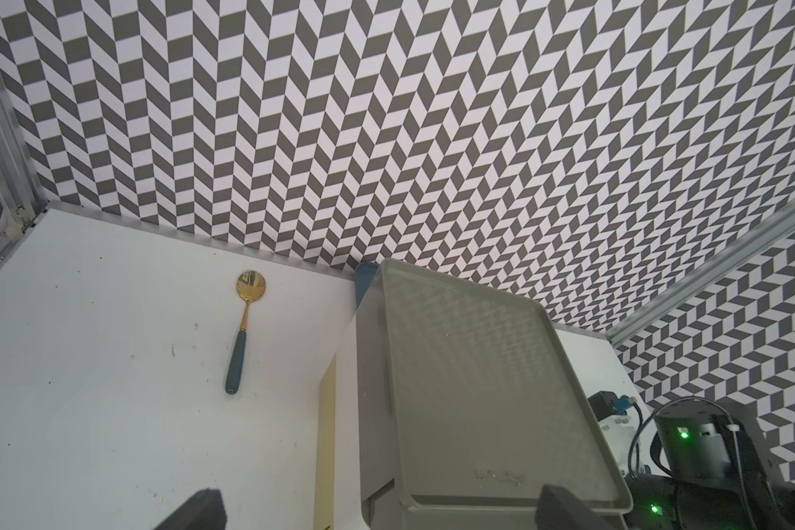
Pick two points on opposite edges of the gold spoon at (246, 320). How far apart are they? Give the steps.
Actual size ≈ 16.5 cm
Edges: (240, 384), (252, 271)
Size in pixels = sqrt((252 - 240)^2 + (384 - 271)^2) = 114 px
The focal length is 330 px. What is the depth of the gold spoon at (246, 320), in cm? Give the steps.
Distance from the camera = focal length * actual size / size in pixels = 330 * 16.5 / 114 = 47.8 cm
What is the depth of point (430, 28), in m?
0.377
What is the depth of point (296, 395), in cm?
44.4
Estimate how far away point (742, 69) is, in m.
0.444
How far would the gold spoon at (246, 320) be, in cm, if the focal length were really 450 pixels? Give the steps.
Distance from the camera = focal length * actual size / size in pixels = 450 * 16.5 / 114 = 65.1 cm
